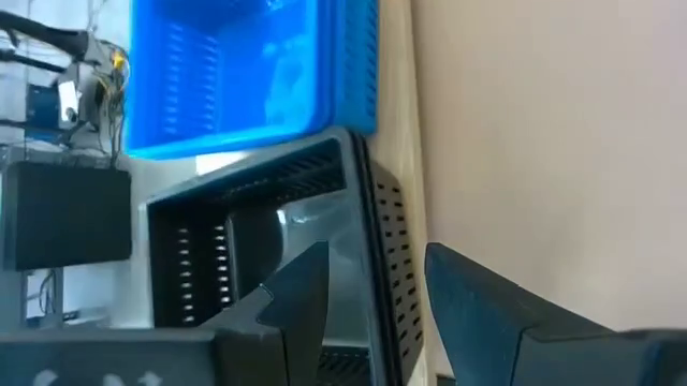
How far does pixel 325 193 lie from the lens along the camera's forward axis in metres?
0.270

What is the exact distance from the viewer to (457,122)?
25.0 cm

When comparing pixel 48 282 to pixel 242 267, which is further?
pixel 48 282

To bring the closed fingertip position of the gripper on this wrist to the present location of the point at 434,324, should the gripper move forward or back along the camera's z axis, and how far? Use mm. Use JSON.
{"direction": "forward", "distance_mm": 99}

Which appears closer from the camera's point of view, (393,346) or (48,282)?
(393,346)

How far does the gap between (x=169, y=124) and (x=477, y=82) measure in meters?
0.247

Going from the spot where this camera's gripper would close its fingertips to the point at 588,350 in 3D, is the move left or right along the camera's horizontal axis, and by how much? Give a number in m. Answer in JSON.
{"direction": "right", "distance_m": 0.021}

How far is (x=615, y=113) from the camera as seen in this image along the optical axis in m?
0.194

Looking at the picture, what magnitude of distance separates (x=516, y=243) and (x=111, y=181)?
101.49 inches

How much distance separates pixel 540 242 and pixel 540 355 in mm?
183

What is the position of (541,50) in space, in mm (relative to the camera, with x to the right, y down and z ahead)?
(125, -93, 220)

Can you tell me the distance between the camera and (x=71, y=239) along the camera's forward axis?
2.047 metres

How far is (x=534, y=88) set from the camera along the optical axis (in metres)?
0.221

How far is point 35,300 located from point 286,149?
3.508 meters

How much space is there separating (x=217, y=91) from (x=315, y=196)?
0.491 ft

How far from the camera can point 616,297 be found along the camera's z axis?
18.8 cm

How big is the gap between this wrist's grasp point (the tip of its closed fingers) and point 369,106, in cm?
13.0

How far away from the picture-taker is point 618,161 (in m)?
0.192

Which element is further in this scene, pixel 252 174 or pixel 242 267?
pixel 242 267

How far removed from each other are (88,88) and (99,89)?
6.5cm

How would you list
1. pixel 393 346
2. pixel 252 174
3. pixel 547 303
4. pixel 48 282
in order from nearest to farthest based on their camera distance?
pixel 547 303
pixel 393 346
pixel 252 174
pixel 48 282

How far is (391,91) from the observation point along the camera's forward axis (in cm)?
22.9

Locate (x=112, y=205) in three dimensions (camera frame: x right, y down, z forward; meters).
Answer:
(-1.502, 0.059, 2.209)

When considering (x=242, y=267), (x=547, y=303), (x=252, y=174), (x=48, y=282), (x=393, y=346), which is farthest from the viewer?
(x=48, y=282)

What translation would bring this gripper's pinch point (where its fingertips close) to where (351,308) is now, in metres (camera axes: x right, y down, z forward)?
(-0.006, 0.062, 0.142)

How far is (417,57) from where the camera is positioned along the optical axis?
0.900 ft

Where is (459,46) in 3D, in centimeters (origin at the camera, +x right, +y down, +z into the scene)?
(8.3, -11.0, 25.3)
